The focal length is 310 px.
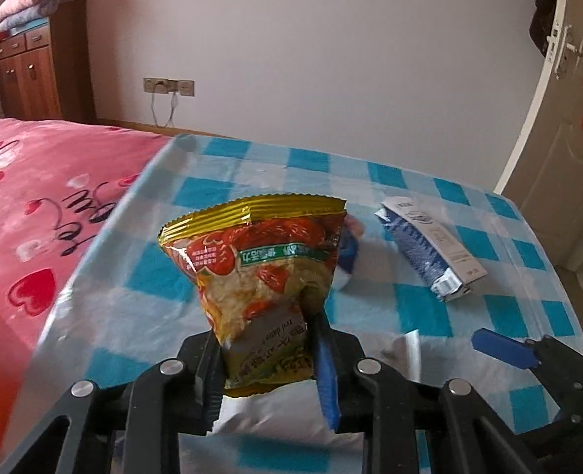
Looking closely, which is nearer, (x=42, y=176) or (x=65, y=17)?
(x=42, y=176)

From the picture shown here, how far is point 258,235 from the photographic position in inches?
3.94

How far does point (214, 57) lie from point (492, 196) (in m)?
1.355

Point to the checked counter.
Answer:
(498, 306)

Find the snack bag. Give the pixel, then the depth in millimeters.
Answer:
(261, 276), 95 millimeters

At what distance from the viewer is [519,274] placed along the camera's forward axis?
30.4 centimetres

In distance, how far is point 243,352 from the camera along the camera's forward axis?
0.089 metres

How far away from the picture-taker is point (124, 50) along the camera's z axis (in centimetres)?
128.4

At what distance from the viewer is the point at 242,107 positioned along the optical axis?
1.415 metres

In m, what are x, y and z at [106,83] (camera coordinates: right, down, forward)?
(-1.130, -0.956, 1.444)

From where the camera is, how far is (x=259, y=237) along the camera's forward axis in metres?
0.100

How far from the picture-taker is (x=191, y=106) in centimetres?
146.0

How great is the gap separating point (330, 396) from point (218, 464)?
0.122 metres

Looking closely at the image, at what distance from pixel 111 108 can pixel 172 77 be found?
1.819 ft

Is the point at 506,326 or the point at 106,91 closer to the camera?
the point at 506,326

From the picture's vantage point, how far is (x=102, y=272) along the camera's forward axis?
21.4 centimetres

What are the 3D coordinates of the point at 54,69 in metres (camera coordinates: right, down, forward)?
(-1.324, -0.956, 1.122)

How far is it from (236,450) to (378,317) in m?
0.149

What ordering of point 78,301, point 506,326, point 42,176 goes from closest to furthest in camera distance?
1. point 78,301
2. point 506,326
3. point 42,176
